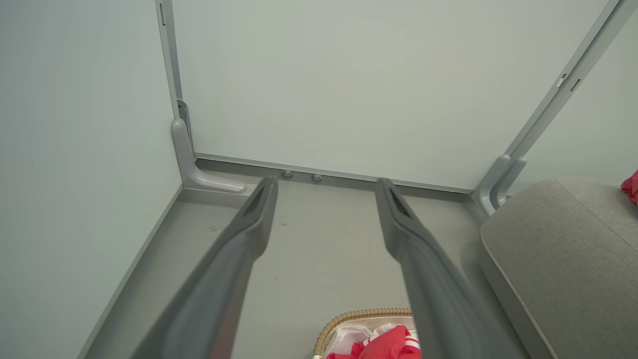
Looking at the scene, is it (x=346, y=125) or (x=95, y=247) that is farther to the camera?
(x=346, y=125)

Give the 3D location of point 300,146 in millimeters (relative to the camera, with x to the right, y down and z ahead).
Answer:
(-52, -73, 702)

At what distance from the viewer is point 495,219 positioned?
58.2 cm

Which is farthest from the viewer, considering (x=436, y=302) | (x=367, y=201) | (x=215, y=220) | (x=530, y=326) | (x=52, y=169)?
(x=367, y=201)

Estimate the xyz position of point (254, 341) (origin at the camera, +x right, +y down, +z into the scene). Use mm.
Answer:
(-119, 315, 441)

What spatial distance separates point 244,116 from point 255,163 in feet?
0.505

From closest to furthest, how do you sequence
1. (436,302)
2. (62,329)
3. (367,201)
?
(436,302) → (62,329) → (367,201)

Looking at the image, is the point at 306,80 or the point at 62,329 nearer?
the point at 62,329

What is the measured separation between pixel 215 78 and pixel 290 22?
219mm

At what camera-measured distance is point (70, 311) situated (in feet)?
0.948

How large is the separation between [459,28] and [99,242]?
78.4 centimetres

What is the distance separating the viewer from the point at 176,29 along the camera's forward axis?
505 mm

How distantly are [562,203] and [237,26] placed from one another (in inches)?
29.50

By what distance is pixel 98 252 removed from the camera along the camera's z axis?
335 millimetres

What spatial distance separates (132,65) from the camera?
349 mm

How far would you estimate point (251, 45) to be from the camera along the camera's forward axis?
1.749ft

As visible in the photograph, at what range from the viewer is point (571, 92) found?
24.81 inches

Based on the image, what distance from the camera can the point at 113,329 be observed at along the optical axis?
0.407 metres

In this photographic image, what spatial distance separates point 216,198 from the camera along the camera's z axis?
0.686m

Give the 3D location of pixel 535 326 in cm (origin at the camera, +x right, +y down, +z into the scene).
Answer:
(42.0, 30.0, 44.5)

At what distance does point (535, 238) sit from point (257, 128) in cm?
68.0

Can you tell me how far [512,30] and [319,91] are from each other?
46.5 centimetres

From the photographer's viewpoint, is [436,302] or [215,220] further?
[215,220]
